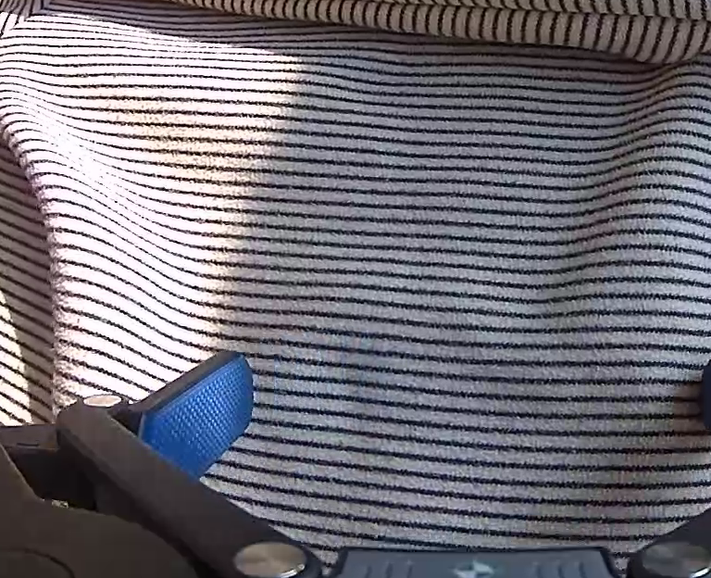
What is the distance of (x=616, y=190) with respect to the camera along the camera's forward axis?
0.16 m

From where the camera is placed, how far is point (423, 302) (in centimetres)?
15.8

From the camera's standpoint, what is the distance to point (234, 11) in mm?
193

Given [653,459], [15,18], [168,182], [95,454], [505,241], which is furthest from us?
[15,18]

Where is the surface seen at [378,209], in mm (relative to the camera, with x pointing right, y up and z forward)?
(5, 19, 168)

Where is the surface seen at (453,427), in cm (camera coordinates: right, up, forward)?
(2.1, -3.0, 14.8)

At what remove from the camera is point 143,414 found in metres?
0.10

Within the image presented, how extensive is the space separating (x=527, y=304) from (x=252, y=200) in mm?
74

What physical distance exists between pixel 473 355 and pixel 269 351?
0.05 meters

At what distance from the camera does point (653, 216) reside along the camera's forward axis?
0.489 ft

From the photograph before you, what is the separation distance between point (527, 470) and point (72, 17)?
0.647 ft

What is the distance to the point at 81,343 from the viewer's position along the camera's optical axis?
0.511 ft

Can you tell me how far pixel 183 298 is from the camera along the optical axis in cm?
17.0

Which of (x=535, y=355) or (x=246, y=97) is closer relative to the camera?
(x=535, y=355)

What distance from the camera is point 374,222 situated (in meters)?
0.17

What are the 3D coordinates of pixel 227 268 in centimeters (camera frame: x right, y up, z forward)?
(-3.2, 0.5, 17.2)

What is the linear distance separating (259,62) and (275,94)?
0.01 metres

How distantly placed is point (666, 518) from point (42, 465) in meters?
0.12

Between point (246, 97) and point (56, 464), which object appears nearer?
point (56, 464)

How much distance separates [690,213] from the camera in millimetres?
148

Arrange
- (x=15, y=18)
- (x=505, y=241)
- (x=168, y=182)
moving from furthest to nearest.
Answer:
(x=15, y=18), (x=168, y=182), (x=505, y=241)

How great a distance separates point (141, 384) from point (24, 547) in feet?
0.32
